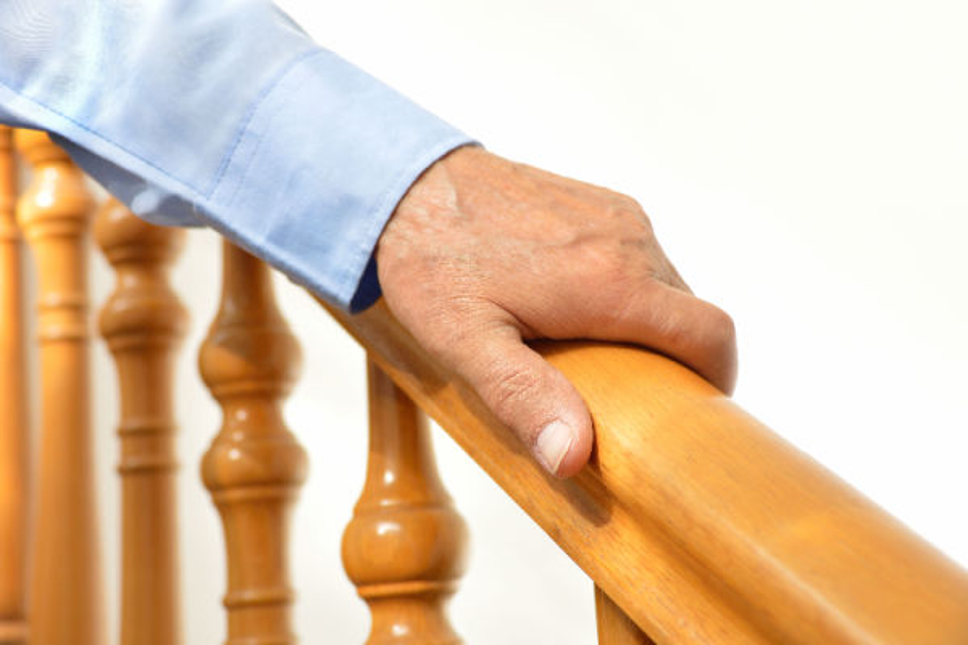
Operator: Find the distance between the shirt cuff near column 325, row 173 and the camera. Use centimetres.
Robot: The shirt cuff near column 325, row 173 sits 61.0 centimetres from the camera.
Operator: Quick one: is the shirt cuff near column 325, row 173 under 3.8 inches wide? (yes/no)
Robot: Yes
